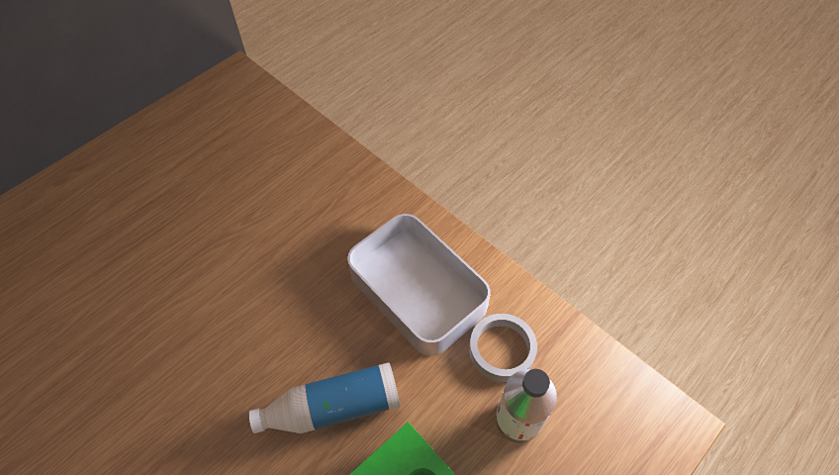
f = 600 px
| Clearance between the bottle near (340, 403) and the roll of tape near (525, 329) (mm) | 118 millimeters |
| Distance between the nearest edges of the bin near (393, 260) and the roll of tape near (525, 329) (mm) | 7 millimeters |
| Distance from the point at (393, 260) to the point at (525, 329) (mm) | 234 millimeters |
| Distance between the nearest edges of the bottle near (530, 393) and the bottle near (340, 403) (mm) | 130 millimeters |
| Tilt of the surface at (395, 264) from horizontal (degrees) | 0 deg |
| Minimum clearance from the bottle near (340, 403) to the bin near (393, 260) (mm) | 50 millimeters |
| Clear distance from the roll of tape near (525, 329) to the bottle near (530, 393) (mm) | 23 millimeters |
